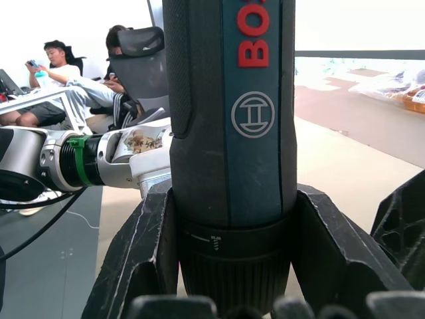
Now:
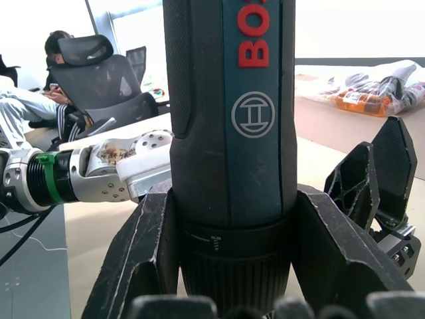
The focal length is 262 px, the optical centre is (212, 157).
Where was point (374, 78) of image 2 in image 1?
out of view
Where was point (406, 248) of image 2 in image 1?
out of view
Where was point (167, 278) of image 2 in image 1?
on the gripper
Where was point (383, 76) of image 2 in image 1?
out of view
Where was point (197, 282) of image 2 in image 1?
on the gripper
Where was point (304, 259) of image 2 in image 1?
on the gripper
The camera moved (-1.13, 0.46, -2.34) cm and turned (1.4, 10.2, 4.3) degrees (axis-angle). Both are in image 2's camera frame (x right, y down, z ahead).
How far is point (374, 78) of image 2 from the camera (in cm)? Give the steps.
In image 1: out of view, so can't triangulate
Depth ≈ 52.1 cm
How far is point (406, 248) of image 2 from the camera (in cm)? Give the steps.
In image 1: out of view, so can't triangulate
Depth ≈ 17.2 cm
